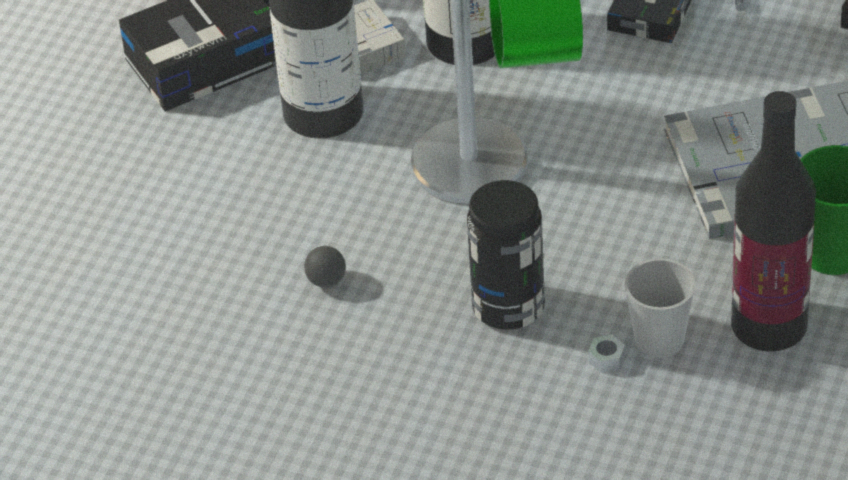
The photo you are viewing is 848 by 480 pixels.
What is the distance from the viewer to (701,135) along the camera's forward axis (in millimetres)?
3019

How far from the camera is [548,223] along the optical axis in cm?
296.8

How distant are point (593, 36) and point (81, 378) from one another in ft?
2.345

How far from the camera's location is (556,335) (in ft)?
9.377

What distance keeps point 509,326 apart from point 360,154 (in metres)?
0.308

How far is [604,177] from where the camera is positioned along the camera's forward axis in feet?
9.880

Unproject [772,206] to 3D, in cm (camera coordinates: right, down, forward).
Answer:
(32.7, -3.1, 269.1)

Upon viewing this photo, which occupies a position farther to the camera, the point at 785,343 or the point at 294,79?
the point at 294,79

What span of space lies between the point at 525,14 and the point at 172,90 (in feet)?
1.689

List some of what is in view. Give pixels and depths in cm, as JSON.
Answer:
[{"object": "bottle", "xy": [773, 236], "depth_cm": 271.2}, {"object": "ball", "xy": [325, 266], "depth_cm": 289.1}]

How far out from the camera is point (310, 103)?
3.041 meters

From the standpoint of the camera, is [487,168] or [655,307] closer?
[655,307]

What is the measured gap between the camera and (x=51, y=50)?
3200 mm

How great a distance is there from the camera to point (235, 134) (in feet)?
10.131

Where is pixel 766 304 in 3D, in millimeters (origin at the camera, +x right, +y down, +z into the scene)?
(333, 63, 2781)

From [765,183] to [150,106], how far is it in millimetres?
766

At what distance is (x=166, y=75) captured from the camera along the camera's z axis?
3.085 m
